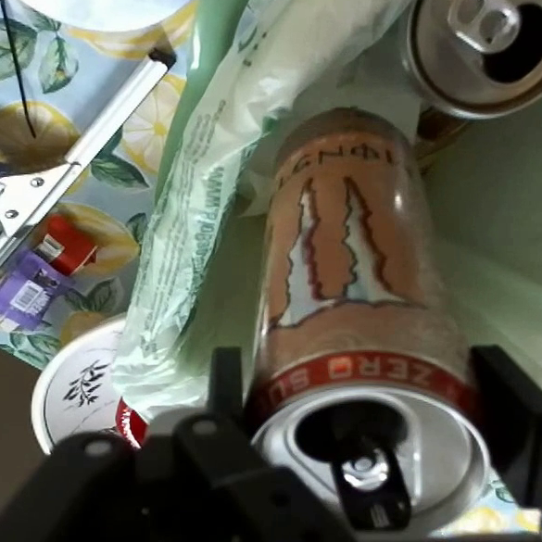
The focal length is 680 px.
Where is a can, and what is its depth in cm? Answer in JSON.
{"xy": [361, 414], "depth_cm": 14.5}
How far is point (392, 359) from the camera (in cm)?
13.8
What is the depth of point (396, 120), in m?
0.36
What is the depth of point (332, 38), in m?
0.21
